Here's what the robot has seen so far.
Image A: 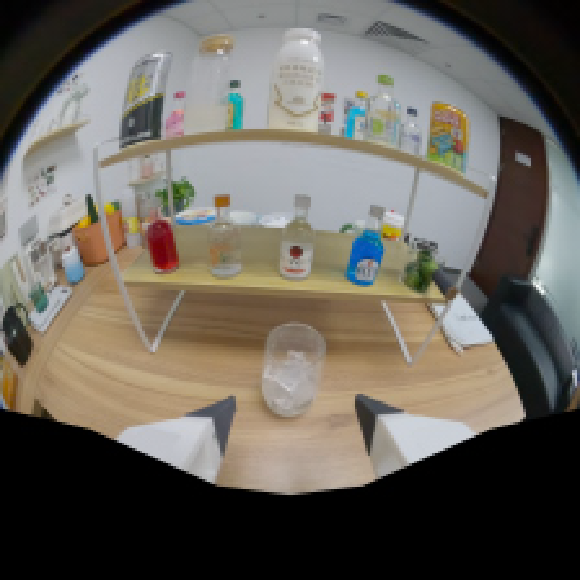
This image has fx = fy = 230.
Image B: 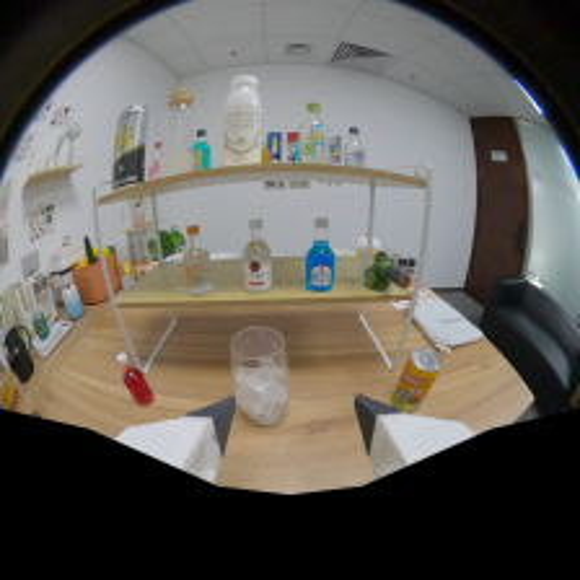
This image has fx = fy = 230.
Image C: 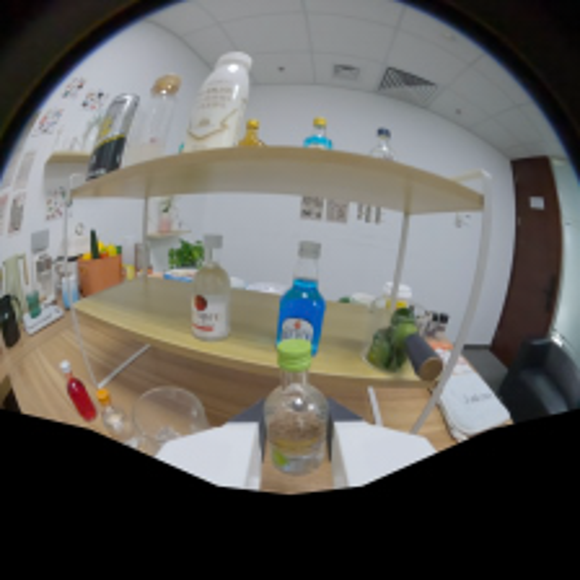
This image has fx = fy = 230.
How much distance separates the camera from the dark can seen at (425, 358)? 0.121m
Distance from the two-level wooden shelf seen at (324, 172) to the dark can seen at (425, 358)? 0.155m
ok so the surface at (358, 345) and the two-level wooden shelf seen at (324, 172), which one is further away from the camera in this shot the surface at (358, 345)
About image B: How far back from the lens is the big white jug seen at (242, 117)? 0.208m
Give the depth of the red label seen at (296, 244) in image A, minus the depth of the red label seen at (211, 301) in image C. 0.054m
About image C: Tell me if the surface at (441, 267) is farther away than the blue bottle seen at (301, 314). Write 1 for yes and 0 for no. 1
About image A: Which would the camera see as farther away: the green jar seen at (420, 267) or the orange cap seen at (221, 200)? the green jar
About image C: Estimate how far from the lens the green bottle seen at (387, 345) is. 0.175m
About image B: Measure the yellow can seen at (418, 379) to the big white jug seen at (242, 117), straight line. 0.406m
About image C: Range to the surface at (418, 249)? 1.839m
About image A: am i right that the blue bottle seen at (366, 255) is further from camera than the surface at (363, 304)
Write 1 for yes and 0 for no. 0
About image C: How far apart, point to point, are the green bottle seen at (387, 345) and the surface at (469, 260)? 2.425m
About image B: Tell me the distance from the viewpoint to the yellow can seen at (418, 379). 0.255m
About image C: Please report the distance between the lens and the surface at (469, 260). 1.773m
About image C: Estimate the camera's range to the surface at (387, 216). 1.799m
